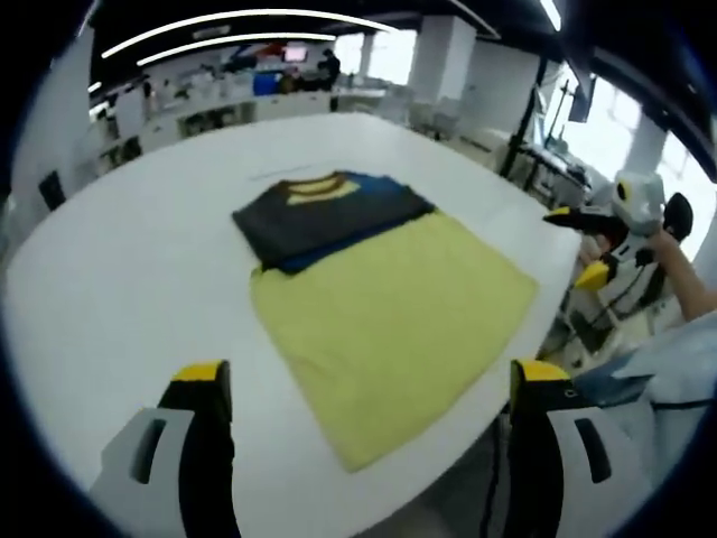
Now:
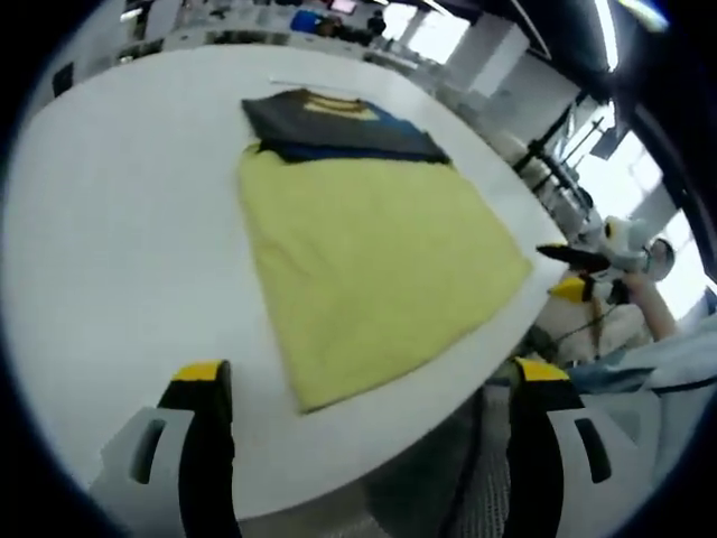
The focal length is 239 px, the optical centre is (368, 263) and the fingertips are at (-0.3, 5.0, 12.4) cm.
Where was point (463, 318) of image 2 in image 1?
[476, 359]
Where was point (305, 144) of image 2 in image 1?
[299, 253]
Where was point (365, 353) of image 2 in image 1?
[392, 420]
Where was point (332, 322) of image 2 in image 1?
[361, 405]
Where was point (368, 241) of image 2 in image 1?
[375, 331]
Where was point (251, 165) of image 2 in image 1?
[261, 289]
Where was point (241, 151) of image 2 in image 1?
[248, 276]
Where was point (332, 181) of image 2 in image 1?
[332, 279]
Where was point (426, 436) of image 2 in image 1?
[447, 472]
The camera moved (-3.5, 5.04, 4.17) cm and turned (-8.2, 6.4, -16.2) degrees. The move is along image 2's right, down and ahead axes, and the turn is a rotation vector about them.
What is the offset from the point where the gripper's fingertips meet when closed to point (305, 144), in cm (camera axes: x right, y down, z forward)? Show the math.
Same point in image 1: (299, 253)
Lens distortion: too large to triangulate
Depth by eye ≈ 23.9 cm
Right of the camera ≈ -7.1 cm
Down from the camera ≈ -13.5 cm
Offset = (right, down, depth) - fingertips = (-7.1, -13.5, 23.9) - (-0.3, 5.0, 12.4) = (-6.8, -18.5, 11.5) cm
If I closed now, would that point be between the fingertips? no
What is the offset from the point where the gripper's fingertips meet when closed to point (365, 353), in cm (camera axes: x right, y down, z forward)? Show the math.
Same point in image 1: (392, 420)
Lens distortion: too large to triangulate
Depth by eye ≈ 14.9 cm
Right of the camera ≈ -0.2 cm
Down from the camera ≈ 5.9 cm
Offset = (right, down, depth) - fingertips = (-0.2, 5.9, 14.9) - (-0.3, 5.0, 12.4) = (0.1, 0.9, 2.5) cm
If I closed now, would that point be between the fingertips? no
